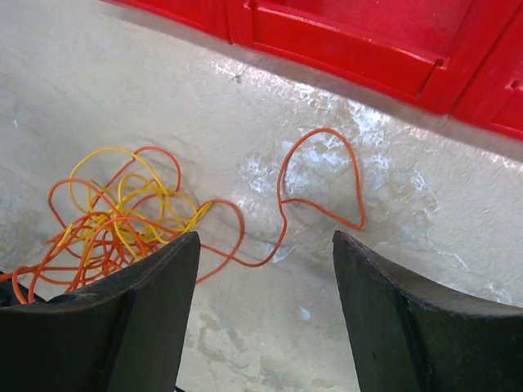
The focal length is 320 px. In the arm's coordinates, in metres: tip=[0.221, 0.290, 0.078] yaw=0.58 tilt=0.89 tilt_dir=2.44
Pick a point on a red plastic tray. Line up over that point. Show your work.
Red plastic tray: at (342, 33)
Going straight down, the gripper lands at: (299, 225)
Gap right in the image ≈ 0.034 m
Gap up in the image ≈ 0.095 m
Image right, in the arm's axes = (cos(yaw), sin(yaw)) = (cos(0.58), sin(0.58)) = (0.836, 0.548)
Image up, in the arm's axes = (-sin(yaw), cos(yaw)) = (-0.548, 0.836)
Move = gap right × image right + gap up × image up = 0.034 × (0.836, 0.548) + 0.095 × (-0.548, 0.836) = (-0.024, 0.098) m
Target = tip + move = (0.221, 0.290) + (-0.024, 0.098) = (0.197, 0.388) m
Length of the move = √((-0.024)² + 0.098²) = 0.101 m
Lined up already (within 0.02 m)? 0.101 ≥ 0.02, so no
